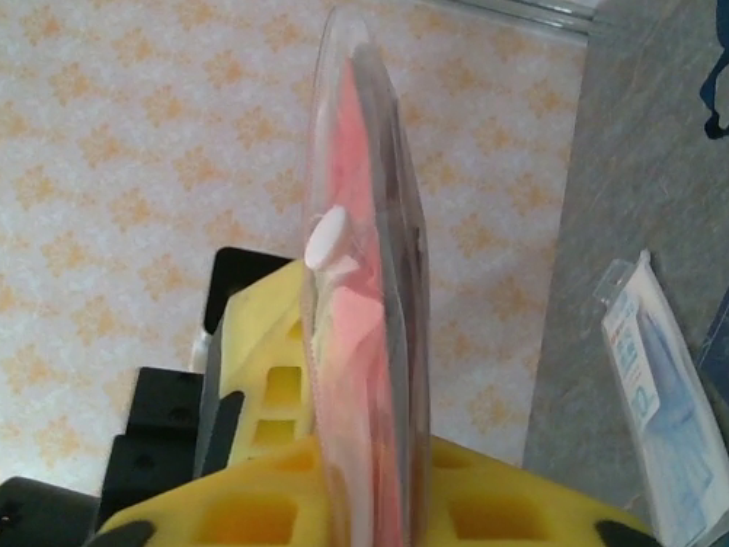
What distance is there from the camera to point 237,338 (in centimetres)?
14.6

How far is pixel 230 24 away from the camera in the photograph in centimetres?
75.2

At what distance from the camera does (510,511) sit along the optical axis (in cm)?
7.2

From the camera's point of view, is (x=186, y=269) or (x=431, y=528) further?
(x=186, y=269)

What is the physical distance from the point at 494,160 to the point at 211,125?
0.375m

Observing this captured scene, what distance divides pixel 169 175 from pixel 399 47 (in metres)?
0.352

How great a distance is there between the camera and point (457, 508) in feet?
0.231

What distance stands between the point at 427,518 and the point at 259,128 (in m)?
0.720

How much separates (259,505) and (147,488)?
0.377ft

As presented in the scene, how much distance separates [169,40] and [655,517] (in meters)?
0.750

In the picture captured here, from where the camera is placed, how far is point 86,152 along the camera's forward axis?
72.1cm

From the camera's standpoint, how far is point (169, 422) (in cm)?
18.4

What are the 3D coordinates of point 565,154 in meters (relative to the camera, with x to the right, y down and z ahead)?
(0.273, -0.161, 0.759)

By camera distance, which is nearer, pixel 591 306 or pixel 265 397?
pixel 265 397

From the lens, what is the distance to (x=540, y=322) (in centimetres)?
72.8

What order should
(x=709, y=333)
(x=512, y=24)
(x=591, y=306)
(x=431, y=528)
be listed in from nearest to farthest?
(x=431, y=528), (x=709, y=333), (x=591, y=306), (x=512, y=24)

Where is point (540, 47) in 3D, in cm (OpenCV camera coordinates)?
(24.7, -31.7, 77.6)

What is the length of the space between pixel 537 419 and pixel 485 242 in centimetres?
23.1

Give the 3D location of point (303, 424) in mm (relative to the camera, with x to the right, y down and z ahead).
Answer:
(-15, 37, 141)

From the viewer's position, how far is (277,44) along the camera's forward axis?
2.470ft

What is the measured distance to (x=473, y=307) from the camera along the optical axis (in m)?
0.726

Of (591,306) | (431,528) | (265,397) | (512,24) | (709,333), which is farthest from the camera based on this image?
(512,24)

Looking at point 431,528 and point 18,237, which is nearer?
point 431,528
